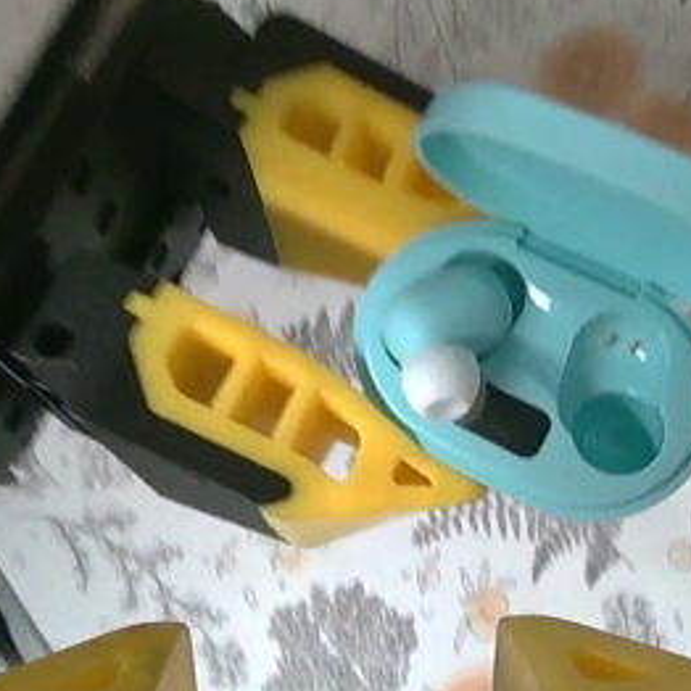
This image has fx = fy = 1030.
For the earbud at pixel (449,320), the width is 17mm.
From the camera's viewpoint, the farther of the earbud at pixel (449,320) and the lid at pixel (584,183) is the earbud.
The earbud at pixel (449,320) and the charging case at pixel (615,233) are 29mm apart.
